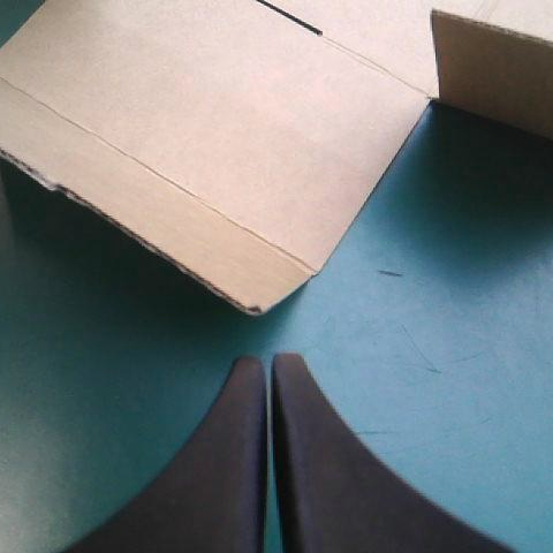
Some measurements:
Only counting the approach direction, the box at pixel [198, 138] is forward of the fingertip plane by 16 cm.
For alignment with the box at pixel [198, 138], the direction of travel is left.
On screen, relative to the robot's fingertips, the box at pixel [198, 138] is higher.
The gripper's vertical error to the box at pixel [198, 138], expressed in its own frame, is 3 cm up.
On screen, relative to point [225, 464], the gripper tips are higher.
